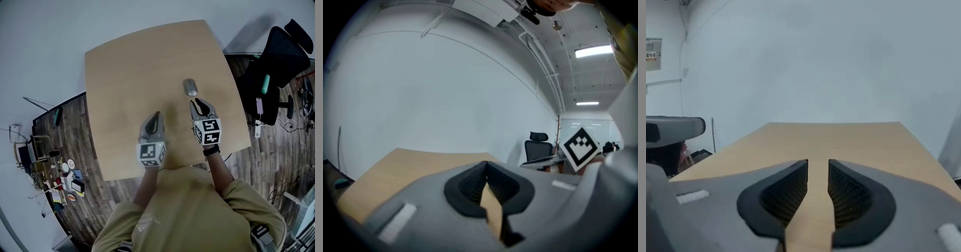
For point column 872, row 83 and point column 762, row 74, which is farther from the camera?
point column 762, row 74
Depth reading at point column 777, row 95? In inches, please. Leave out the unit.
33.6
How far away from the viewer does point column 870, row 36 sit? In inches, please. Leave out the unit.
18.7
